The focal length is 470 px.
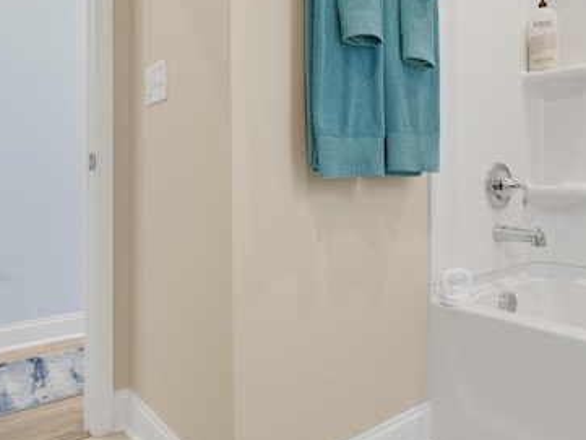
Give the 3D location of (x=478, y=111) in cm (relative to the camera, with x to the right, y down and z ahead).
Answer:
(69, -41, 172)

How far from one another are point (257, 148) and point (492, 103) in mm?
1122

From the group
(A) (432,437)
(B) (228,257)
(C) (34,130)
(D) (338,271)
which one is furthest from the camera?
(C) (34,130)

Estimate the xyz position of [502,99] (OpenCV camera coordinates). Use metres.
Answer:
(0.83, -0.48, 1.82)

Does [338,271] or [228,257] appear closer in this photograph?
[228,257]

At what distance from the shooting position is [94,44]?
154 centimetres

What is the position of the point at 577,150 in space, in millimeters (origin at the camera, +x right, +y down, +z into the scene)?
(1161, -288, 1880)

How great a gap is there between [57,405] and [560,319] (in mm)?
1996

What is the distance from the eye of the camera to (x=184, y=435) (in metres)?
1.35

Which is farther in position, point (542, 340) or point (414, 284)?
point (414, 284)

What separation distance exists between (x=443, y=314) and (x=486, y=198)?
1.68 feet

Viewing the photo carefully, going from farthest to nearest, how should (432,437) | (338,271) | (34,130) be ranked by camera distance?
1. (34,130)
2. (432,437)
3. (338,271)

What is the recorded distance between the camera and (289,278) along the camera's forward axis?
1.19 metres

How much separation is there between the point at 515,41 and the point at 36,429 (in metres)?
2.33

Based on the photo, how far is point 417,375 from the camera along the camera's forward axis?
61.1 inches

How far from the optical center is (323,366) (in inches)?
50.5

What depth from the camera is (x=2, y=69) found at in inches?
88.7

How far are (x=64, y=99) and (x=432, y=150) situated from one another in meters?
1.98

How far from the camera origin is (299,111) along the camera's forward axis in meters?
1.18

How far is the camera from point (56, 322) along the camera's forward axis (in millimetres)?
2477

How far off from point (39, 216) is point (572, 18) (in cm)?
264

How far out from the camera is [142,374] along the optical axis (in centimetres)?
161

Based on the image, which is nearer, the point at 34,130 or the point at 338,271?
the point at 338,271
